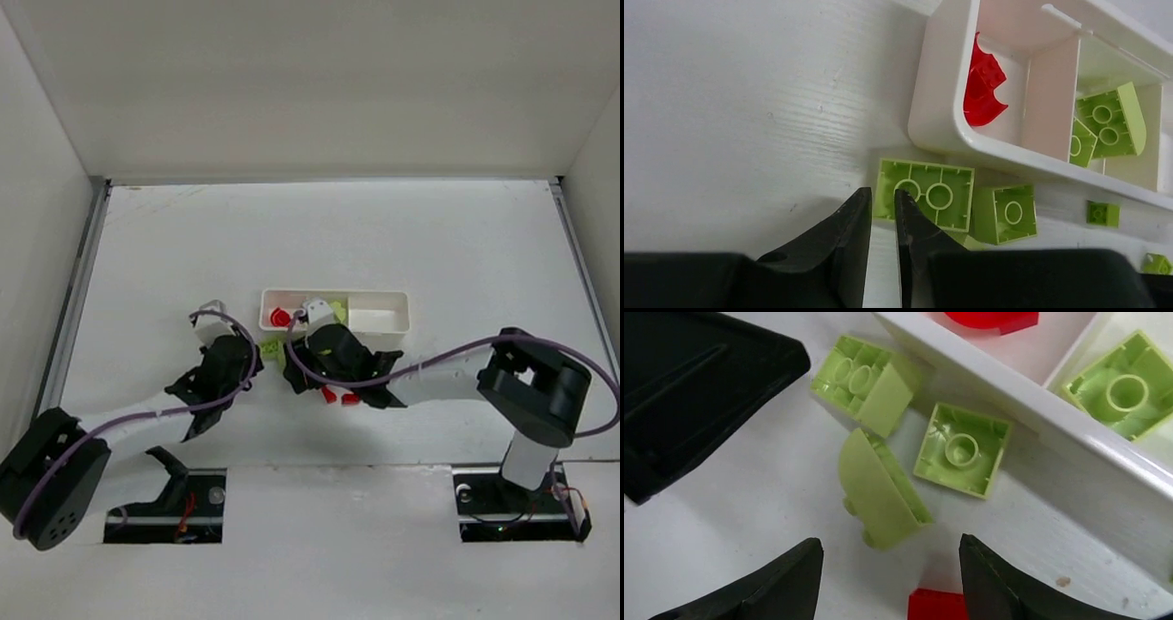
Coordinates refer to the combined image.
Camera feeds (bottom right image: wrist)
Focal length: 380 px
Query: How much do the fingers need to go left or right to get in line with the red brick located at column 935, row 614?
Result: 1.9 cm right, more or less.
